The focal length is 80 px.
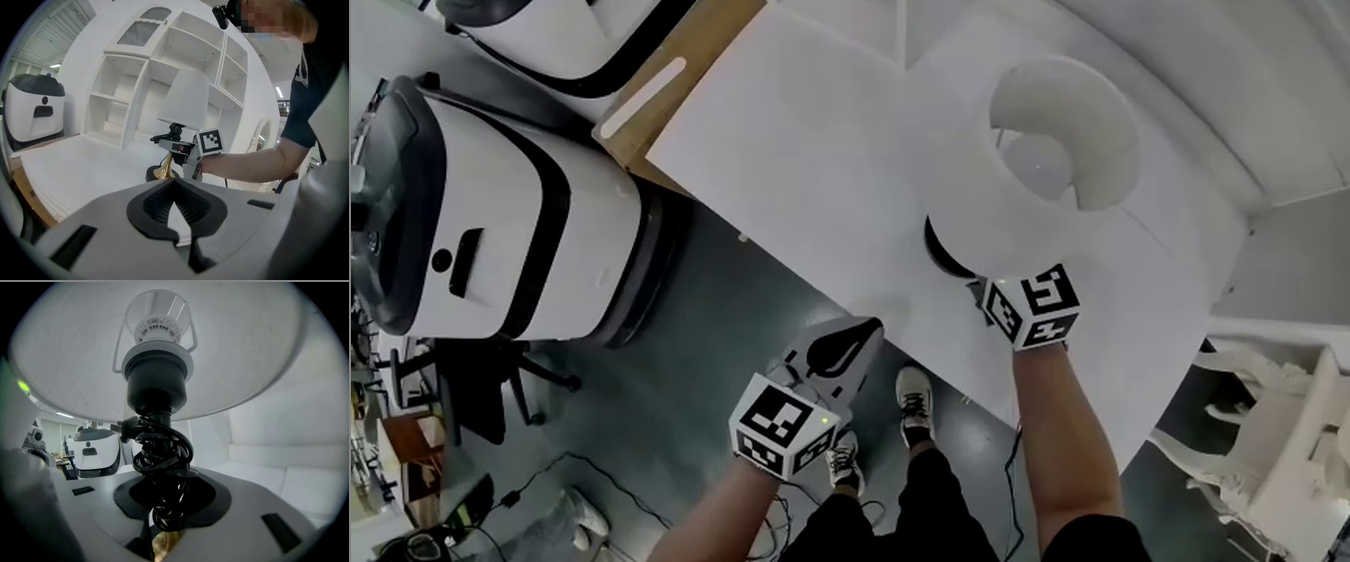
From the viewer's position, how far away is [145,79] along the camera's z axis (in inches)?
15.72

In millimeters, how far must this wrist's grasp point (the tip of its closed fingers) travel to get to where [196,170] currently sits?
133

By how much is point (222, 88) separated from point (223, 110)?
304 millimetres

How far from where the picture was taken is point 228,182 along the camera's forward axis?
414 millimetres

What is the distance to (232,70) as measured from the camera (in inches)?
19.01

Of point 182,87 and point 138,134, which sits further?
point 138,134

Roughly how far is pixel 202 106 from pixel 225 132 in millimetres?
545

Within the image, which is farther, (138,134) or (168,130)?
(168,130)

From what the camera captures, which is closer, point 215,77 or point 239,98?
point 215,77

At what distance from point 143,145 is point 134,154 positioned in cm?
16.3

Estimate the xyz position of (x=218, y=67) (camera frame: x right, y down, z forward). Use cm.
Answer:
(27.8, -45.5, 38.6)

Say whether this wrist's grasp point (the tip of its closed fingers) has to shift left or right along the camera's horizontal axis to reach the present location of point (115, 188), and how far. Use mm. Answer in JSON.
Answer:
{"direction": "left", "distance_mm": 168}

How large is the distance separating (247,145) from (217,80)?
3.344 feet

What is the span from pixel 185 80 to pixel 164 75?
37.4cm

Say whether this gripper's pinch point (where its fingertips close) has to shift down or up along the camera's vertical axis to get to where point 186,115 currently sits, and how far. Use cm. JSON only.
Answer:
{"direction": "up", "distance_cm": 11.2}

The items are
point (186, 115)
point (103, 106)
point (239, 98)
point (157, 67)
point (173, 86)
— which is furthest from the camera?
point (239, 98)

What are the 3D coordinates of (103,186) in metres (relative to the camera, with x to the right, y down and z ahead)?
(-0.192, 0.128, 0.162)

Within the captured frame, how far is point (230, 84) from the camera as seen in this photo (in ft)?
1.989

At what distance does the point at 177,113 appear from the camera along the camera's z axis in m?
0.202

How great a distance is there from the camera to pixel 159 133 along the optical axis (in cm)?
67.0

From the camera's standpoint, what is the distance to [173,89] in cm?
22.3

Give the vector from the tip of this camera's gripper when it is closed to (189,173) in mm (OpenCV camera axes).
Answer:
(37, 45, 117)

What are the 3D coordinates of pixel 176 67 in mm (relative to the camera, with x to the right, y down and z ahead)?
(7, -378, 349)

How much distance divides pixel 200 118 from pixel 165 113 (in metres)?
0.091

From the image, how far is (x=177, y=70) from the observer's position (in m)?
0.374

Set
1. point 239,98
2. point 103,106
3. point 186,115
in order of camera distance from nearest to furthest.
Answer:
point 186,115 → point 103,106 → point 239,98

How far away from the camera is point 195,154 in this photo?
0.206 meters
